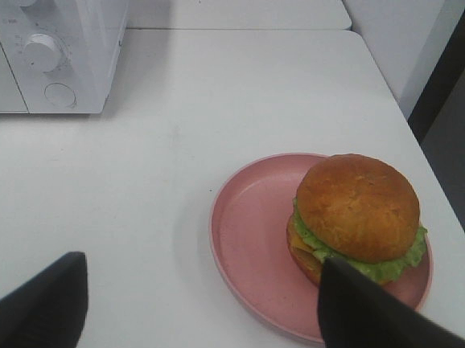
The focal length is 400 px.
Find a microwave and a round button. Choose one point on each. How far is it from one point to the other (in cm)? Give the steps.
Microwave: at (29, 56), depth ≈ 42.6 cm
Round button: at (59, 94), depth ≈ 48.2 cm
Gap in the image plane ≈ 3.0 cm
Depth gap = 48.2 - 42.6 = 5.6 cm
Distance = √(gap in the image plane² + depth gap²) = √(3.0² + 5.6²) = 6.4 cm
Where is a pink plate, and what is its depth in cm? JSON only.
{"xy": [253, 209], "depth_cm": 42.8}
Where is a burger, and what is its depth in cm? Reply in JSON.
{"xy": [356, 210], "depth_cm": 32.3}
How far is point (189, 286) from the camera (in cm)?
37.4
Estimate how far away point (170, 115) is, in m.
0.536
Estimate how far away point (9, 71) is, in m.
0.458
